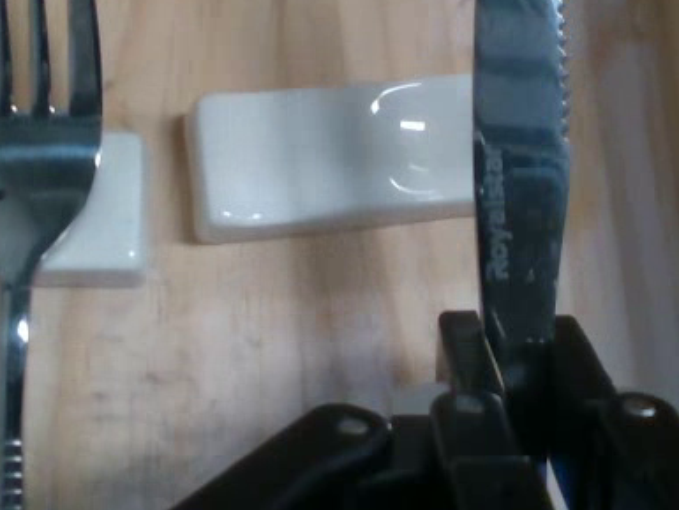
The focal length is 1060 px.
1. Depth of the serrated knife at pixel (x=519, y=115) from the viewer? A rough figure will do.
~17 cm
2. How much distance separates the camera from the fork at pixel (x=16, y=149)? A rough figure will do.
~22 cm
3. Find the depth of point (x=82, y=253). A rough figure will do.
~23 cm
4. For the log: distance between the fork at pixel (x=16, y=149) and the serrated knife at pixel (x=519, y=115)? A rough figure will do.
~11 cm
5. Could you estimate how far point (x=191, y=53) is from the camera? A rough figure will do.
~26 cm
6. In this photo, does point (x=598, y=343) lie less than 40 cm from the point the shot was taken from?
Yes
